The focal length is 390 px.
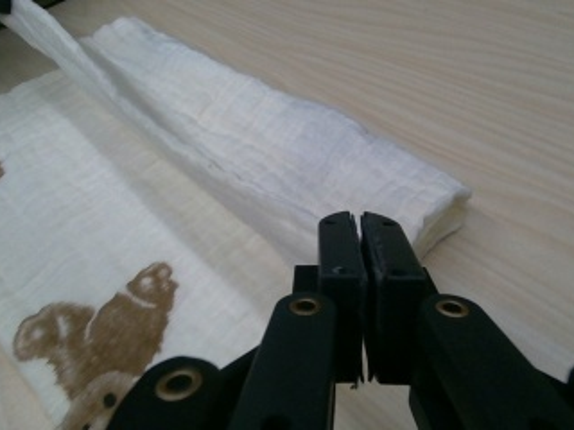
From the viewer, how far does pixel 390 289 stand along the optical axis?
0.237ft

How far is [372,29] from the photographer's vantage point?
26.8 centimetres

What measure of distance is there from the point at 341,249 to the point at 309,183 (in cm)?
10.5

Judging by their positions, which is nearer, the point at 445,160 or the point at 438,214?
the point at 438,214

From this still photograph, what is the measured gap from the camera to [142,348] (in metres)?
0.157

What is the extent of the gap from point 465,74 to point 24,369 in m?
0.263

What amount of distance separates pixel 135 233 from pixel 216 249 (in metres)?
0.043

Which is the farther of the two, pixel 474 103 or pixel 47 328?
pixel 474 103

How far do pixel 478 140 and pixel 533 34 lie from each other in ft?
0.357

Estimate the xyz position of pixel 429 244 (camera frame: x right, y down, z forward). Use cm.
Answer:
(5.9, 1.2, 15.8)

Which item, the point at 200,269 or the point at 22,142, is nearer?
the point at 200,269

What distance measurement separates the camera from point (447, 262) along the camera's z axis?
0.514 ft

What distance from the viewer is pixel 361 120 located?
214mm

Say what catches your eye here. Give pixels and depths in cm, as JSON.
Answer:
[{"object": "cloth", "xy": [278, 153], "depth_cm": 20.2}]

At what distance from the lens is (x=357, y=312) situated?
0.248ft

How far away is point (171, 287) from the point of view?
17.1cm

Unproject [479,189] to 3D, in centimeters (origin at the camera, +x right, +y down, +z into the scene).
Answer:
(9.0, -1.2, 17.5)

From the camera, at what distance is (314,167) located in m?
0.192
